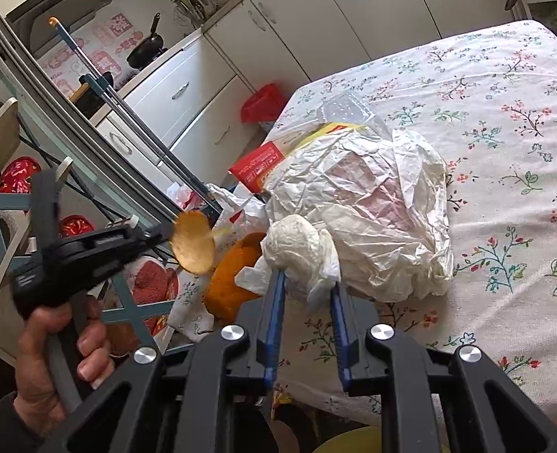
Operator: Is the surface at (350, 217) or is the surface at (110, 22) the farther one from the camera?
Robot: the surface at (110, 22)
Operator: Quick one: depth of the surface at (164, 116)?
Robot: 123.1 centimetres
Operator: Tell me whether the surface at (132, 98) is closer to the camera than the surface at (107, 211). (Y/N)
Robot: N
